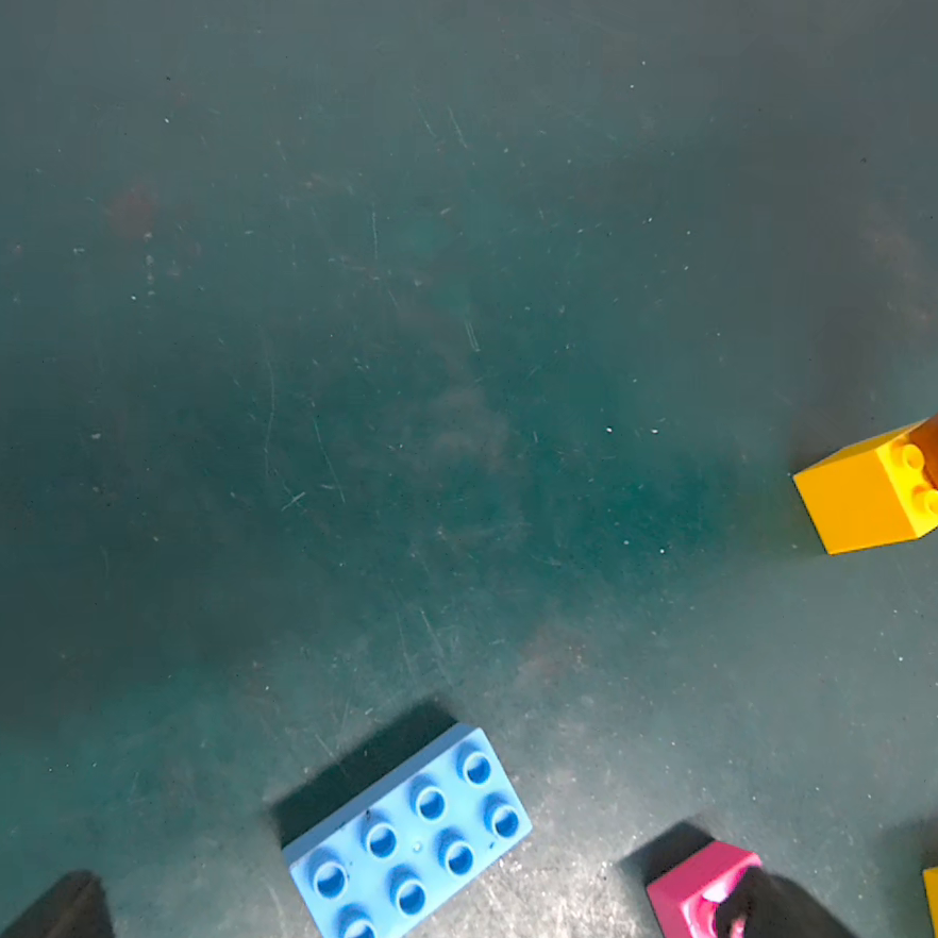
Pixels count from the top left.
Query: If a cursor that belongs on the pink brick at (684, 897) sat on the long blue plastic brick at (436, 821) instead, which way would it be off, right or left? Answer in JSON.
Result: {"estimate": "left"}
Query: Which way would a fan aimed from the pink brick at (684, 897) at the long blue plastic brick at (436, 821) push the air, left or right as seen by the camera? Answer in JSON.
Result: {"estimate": "left"}
